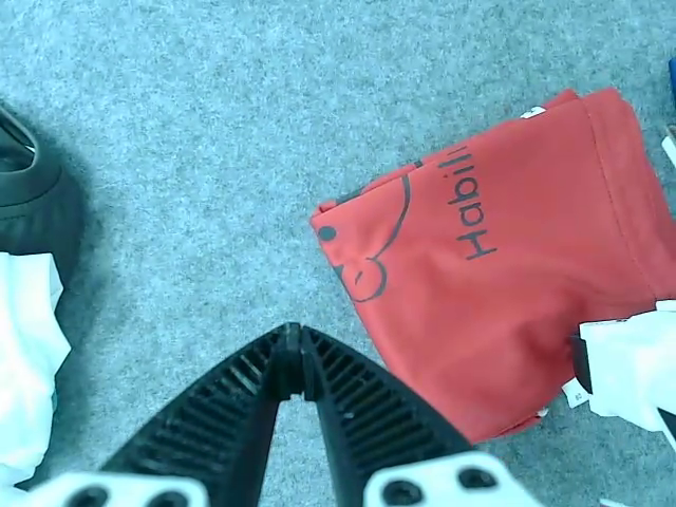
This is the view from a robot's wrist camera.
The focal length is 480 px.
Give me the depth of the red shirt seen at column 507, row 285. About 26.0 centimetres.
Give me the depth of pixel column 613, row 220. About 25.8 centimetres.
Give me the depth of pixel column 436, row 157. About 26.8 centimetres.
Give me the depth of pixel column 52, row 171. About 26.3 centimetres.
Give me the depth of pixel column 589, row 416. About 27.3 centimetres.
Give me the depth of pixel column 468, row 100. About 28.1 centimetres.
